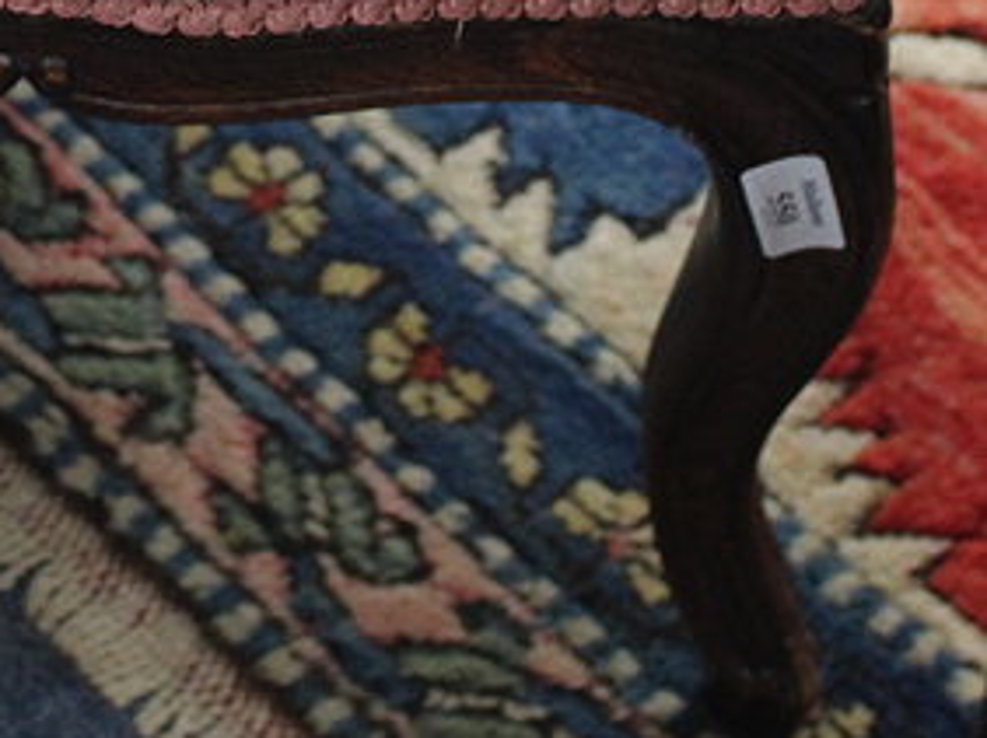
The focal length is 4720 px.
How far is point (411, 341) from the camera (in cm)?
166.6
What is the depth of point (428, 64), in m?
1.339
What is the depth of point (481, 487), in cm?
162.9
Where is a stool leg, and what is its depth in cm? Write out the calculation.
Location: (757, 341)
Edge pixels: (722, 704), (806, 26)
Apparent span = sqrt((806 - 722)^2 + (704 - 26)^2) = 683 px
True span: about 20.4 cm
Distance = focal length * true span / apparent span = 4720 * 20.4 / 683 = 141.0 cm
